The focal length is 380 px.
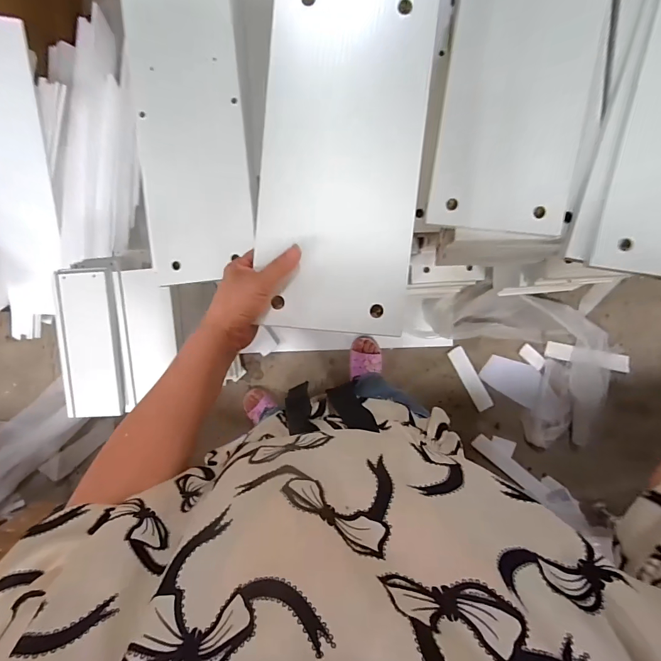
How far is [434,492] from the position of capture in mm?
230

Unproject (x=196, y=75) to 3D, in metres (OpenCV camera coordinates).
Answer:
(-0.208, -0.376, 0.608)

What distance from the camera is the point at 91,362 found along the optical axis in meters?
0.77

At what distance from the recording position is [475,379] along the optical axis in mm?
1304

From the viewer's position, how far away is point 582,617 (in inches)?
6.85

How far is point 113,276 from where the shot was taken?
75.5 centimetres

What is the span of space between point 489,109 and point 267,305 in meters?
0.38

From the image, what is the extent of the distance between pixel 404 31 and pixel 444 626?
0.51m

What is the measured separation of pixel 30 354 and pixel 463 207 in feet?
4.66

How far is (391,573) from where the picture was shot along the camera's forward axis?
0.18m

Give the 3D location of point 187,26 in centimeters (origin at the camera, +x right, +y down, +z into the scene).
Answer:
(-21.9, -44.6, 61.1)

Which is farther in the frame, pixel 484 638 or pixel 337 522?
pixel 337 522

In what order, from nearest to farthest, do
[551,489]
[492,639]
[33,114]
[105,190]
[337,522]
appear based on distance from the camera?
[492,639] → [337,522] → [33,114] → [105,190] → [551,489]

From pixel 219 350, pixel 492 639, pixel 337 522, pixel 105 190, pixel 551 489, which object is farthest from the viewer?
pixel 551 489

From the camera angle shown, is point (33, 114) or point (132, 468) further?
point (33, 114)

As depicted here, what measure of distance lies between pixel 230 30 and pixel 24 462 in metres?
1.50

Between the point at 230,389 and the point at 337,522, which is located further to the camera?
the point at 230,389

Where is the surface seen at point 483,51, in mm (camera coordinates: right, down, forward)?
(178, -330, 533)

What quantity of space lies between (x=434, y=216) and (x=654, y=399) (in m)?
1.22

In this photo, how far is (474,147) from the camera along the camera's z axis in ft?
1.76

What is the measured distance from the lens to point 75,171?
104.2cm

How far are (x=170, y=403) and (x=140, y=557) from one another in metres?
0.16

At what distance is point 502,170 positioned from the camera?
1.761 ft
